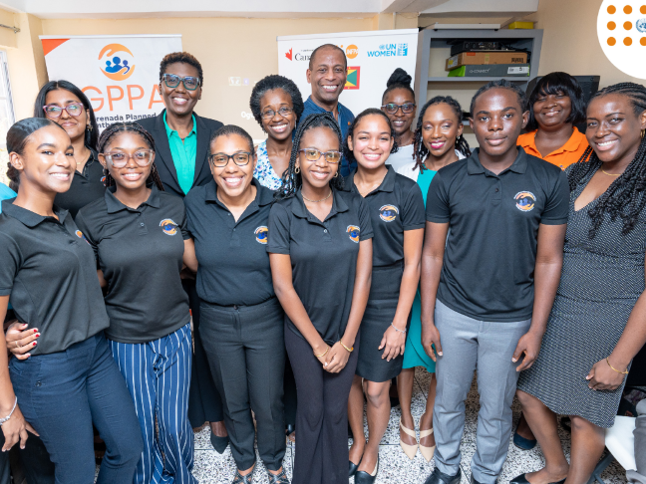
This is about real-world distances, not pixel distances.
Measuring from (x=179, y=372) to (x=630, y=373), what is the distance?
3.01m

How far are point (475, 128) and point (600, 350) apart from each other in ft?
3.49

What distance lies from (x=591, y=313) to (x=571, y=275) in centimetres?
17

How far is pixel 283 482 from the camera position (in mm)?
2047

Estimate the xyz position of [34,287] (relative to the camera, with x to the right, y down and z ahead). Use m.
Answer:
(-0.99, 0.16, 1.34)

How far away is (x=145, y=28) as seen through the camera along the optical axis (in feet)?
14.9

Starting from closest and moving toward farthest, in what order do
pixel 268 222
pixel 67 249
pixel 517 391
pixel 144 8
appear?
pixel 67 249 < pixel 268 222 < pixel 517 391 < pixel 144 8

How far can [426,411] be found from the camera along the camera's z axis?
2.43 meters

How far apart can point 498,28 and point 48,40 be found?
4.73m

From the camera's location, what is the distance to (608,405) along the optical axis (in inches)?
72.9

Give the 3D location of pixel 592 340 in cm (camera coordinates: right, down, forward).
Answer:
(112, 41, 183)

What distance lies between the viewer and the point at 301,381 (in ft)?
5.89

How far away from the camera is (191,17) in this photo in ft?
15.1

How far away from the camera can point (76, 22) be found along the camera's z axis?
14.6 ft

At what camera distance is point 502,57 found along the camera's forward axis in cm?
453

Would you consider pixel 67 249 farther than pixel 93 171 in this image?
No

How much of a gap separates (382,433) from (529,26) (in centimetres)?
486

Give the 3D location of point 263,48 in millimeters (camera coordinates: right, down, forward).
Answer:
(-705, -2266, 4794)

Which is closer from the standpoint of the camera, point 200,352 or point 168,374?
point 168,374

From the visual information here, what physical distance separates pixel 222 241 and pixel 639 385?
3132 millimetres

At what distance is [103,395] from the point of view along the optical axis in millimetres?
1563

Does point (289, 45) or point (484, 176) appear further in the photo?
point (289, 45)

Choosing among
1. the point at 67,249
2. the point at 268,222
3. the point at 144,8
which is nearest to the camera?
the point at 67,249
